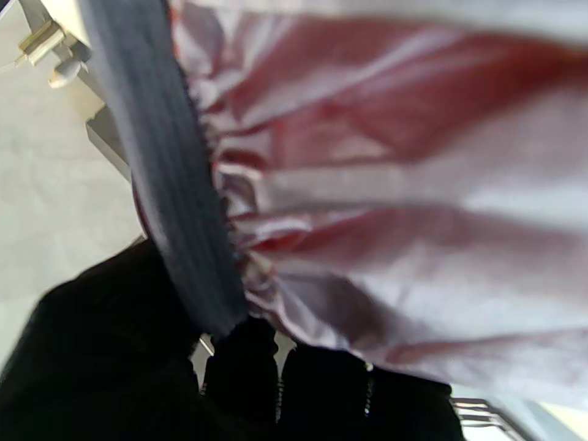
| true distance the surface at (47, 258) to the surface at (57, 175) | 7.3 inches |
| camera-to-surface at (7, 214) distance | 23.4 inches |
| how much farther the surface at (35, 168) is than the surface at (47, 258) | 4.0 inches |
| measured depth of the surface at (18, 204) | 23.8 inches |
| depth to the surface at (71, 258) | 21.3 inches |
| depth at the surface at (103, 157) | 25.4 inches |
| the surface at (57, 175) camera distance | 24.8 inches |
